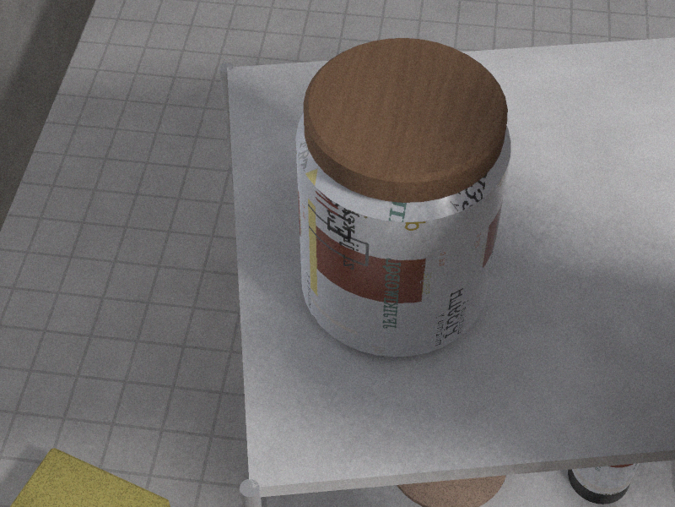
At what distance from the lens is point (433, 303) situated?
0.463 metres

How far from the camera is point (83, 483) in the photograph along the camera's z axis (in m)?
0.772

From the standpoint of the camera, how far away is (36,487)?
0.771 m

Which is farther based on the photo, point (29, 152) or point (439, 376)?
point (29, 152)

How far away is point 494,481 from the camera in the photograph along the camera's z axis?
31.55 inches

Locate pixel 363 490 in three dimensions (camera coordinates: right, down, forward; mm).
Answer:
(18, 169, 801)

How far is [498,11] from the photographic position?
1.140m

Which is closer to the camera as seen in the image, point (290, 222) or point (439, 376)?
point (439, 376)

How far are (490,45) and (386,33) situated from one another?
104 mm

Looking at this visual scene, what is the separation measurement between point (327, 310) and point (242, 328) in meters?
0.045

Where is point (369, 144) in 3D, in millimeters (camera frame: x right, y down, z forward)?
(12, -40, 415)

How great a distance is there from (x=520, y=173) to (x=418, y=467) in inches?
6.83

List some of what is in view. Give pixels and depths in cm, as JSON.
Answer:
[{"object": "jar", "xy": [400, 193], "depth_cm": 41.1}]

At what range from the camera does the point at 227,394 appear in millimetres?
861

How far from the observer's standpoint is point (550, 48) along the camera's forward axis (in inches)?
24.52

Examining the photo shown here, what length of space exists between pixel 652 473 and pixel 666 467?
12mm

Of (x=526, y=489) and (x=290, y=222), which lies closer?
(x=290, y=222)

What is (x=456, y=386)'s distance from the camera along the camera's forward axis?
488mm
